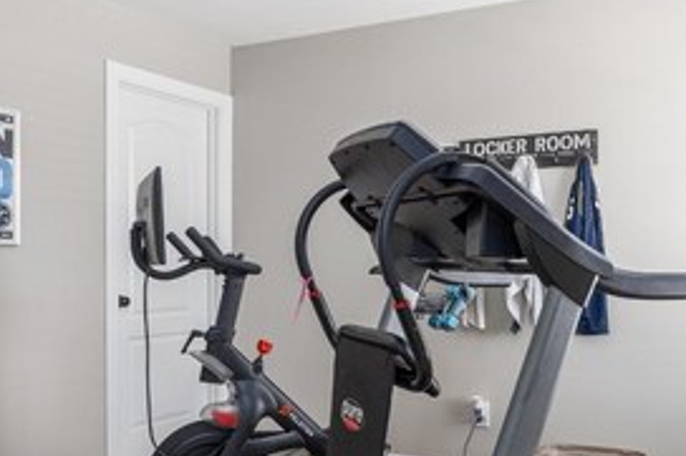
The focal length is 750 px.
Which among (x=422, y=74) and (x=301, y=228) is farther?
(x=422, y=74)

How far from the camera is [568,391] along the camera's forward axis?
136 inches

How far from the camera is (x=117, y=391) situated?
12.9 ft

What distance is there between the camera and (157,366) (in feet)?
13.8

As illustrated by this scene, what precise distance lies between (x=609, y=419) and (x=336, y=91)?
7.38 ft

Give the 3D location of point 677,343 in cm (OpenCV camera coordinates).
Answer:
(151, 52, 321)

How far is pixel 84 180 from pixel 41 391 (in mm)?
998

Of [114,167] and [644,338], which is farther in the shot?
[114,167]

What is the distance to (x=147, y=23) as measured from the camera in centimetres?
415

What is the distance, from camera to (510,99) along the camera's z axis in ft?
12.1

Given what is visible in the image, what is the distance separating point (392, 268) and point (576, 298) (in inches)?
18.4

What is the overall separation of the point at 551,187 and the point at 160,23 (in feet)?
7.37

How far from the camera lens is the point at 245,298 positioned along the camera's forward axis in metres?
4.49

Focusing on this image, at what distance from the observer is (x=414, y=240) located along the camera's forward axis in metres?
2.07

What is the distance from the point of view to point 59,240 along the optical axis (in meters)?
3.69

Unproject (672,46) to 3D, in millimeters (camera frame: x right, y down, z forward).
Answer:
(1491, -819, 3274)

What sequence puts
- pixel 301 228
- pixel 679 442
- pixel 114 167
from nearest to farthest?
pixel 301 228
pixel 679 442
pixel 114 167

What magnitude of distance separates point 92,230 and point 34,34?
918mm

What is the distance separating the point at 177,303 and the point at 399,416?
1.37 meters

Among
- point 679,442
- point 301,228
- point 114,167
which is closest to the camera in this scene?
point 301,228

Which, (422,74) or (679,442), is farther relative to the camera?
(422,74)

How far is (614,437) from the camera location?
132 inches

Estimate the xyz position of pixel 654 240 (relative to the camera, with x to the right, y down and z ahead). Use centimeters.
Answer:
(142, 6, 328)
